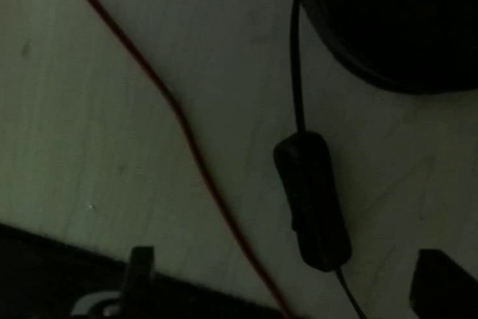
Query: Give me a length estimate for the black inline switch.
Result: ~6.0 cm.
